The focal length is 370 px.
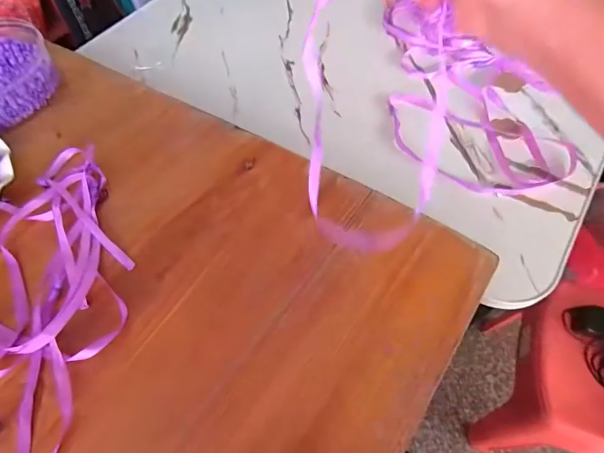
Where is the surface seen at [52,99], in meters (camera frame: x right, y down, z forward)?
(-0.357, -0.180, 0.517)

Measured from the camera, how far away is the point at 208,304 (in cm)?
33.4

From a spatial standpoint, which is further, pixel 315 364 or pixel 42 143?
pixel 42 143

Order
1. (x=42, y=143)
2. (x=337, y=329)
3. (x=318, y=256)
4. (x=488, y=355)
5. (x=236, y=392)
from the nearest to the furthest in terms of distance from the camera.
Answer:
(x=236, y=392)
(x=337, y=329)
(x=318, y=256)
(x=42, y=143)
(x=488, y=355)

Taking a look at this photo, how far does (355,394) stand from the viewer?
297 millimetres

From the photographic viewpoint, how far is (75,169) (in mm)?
423

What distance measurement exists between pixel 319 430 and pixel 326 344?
69mm

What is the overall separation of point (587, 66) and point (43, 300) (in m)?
0.438

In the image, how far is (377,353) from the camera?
31.4 cm

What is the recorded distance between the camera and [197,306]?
1.092ft

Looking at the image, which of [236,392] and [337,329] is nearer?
[236,392]

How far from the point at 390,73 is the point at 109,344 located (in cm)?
53.4

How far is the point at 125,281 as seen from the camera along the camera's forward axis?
0.346 meters

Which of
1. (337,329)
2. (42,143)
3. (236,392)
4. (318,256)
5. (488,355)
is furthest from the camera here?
(488,355)

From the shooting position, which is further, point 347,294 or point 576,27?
point 347,294

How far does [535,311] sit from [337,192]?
2.043ft

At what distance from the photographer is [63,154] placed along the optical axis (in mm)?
434

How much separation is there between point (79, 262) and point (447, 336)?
0.354m

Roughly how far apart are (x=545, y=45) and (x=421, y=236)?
0.604ft

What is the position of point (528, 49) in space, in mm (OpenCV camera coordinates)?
(132, -102, 234)

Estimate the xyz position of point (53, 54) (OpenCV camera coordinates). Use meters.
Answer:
(-0.384, -0.261, 0.561)

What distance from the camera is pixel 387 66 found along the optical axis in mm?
602

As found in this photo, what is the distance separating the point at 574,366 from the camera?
72.7cm
